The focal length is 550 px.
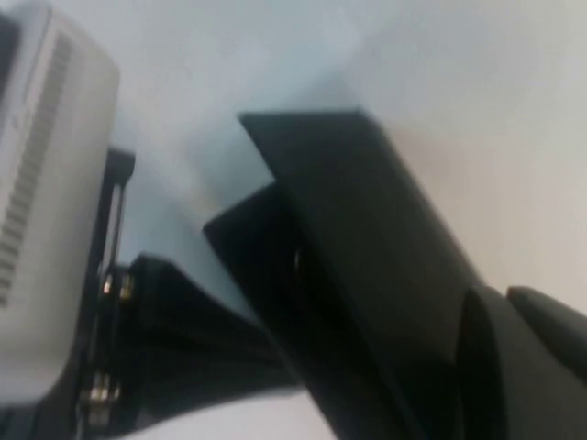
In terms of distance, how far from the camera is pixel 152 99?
26.8cm

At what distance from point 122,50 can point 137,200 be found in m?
0.07

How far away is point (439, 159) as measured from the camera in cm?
23.8

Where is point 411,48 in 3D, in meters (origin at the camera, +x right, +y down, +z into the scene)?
(0.050, -0.076, 0.233)

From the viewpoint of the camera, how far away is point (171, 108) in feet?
0.87

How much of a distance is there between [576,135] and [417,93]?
64mm

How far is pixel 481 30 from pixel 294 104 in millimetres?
82

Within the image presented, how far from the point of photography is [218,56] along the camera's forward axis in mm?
252

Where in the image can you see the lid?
(367, 230)

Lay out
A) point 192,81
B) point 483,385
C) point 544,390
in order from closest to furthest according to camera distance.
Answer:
point 544,390, point 483,385, point 192,81

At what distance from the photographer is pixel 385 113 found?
0.786 ft

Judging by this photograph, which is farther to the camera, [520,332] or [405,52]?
[405,52]

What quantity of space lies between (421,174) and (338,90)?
5.1cm

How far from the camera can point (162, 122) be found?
0.27 meters

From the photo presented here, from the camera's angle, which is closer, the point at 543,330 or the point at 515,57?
the point at 543,330

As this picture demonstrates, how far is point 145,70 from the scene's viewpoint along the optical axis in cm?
26.8

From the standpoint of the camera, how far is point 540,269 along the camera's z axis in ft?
0.76

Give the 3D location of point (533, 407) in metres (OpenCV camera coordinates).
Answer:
(0.026, 0.019, 0.060)
